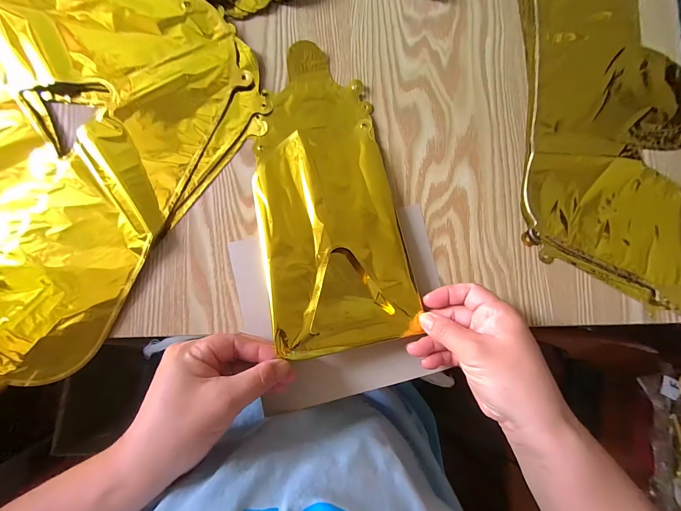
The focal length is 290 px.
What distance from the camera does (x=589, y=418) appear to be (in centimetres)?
62.1

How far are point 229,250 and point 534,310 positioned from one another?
12.21 inches

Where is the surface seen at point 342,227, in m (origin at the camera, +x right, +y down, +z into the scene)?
(0.002, -0.026, 0.273)

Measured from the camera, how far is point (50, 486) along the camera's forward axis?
0.18 metres

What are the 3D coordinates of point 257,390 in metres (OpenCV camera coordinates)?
(-0.060, 0.098, 0.212)

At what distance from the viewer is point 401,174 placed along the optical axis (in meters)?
0.30

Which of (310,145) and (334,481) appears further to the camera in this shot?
(310,145)

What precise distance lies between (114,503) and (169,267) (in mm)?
169

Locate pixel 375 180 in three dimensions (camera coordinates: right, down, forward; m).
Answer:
(0.035, -0.074, 0.291)

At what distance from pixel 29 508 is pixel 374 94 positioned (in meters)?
0.42

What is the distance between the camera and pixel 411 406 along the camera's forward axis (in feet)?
1.28

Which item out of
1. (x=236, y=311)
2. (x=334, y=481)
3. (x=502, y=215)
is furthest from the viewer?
(x=502, y=215)

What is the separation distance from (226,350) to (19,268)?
8.14 inches

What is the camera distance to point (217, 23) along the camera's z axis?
293 mm

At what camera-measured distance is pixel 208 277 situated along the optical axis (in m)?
0.27

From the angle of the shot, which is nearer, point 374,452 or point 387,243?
point 374,452

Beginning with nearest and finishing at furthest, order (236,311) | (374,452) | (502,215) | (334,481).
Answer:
(334,481) < (374,452) < (236,311) < (502,215)

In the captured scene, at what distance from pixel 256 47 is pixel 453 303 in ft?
1.05

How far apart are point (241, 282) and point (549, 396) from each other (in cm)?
25.7

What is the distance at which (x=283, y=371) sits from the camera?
235 mm

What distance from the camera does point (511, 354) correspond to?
0.21 meters

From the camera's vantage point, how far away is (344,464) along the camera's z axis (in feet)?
0.68

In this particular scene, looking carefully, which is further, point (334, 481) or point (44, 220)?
point (44, 220)
